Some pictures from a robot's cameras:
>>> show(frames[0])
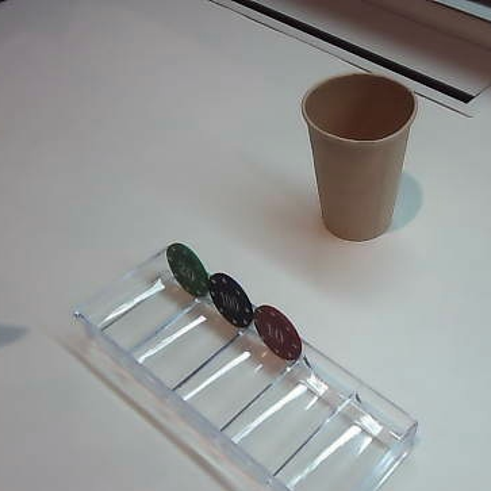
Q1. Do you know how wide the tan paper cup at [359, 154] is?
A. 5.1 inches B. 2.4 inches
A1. B.

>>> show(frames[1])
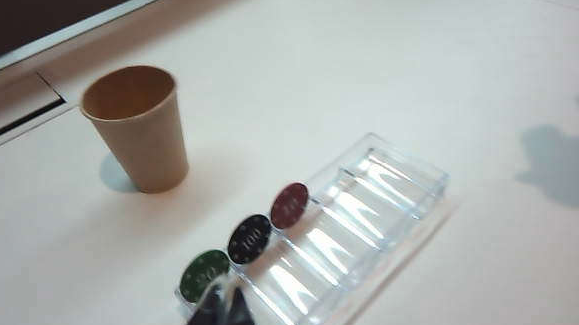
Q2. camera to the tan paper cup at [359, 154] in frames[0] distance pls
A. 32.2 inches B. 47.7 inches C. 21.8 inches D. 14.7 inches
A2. D.

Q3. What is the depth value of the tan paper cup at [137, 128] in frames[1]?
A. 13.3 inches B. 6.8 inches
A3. A.

